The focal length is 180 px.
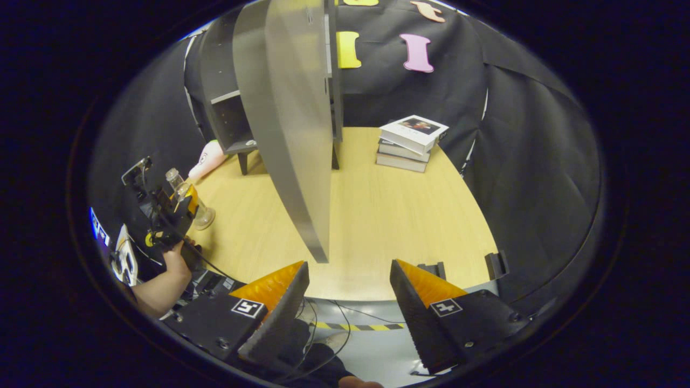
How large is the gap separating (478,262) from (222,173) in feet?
2.90

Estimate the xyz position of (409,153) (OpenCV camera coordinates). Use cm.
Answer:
(19.2, -15.6, 49.1)

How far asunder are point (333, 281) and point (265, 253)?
0.549 ft

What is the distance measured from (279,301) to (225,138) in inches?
22.12

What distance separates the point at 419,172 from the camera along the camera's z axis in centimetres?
51.8

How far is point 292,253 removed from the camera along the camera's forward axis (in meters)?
0.34

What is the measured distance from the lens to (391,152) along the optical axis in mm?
523

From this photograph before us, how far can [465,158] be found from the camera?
3.167 feet

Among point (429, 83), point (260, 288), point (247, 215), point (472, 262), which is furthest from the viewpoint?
point (429, 83)

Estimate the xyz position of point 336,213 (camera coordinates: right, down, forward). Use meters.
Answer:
(-0.027, 0.042, 0.416)

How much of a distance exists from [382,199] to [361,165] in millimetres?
164

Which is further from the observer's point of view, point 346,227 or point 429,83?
point 429,83

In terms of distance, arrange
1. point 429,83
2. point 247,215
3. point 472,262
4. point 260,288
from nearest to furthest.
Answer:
point 260,288 < point 472,262 < point 247,215 < point 429,83

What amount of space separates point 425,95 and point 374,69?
295mm

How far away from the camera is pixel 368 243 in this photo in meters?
0.35

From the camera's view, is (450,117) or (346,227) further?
(450,117)

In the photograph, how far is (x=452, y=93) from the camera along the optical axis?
0.64m

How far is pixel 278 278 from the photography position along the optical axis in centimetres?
11.0

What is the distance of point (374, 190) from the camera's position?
467 millimetres

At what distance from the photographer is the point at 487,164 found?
0.77 meters

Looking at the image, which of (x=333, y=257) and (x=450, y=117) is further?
(x=450, y=117)

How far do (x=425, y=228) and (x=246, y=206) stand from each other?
18.83 inches

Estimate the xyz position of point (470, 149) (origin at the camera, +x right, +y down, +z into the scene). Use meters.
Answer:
(0.819, -0.373, 0.901)
